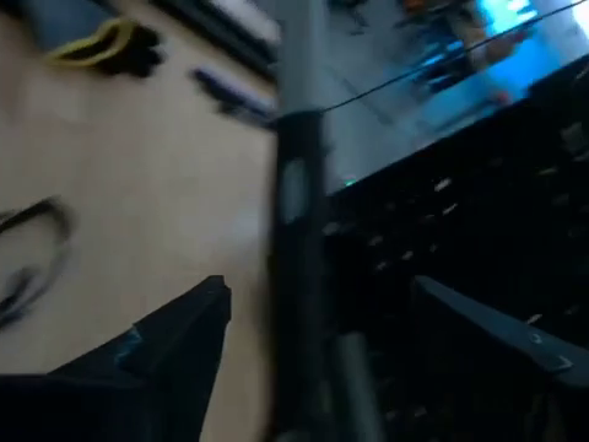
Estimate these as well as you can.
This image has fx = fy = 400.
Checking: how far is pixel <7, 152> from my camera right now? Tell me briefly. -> Roughly 11.1 inches from the viewpoint.
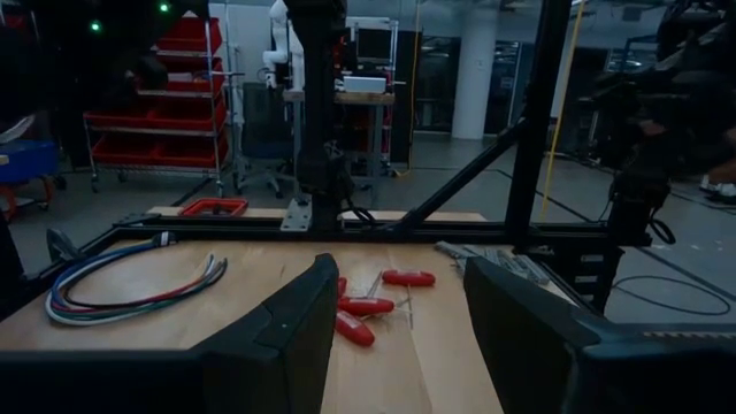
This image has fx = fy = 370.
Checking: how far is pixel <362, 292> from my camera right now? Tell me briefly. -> Roughly 20.4 inches from the viewpoint.
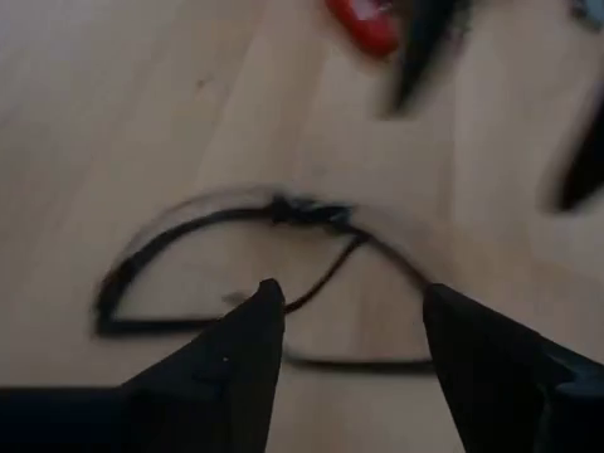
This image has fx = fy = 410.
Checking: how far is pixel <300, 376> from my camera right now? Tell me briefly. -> Roughly 6.2 inches from the viewpoint.
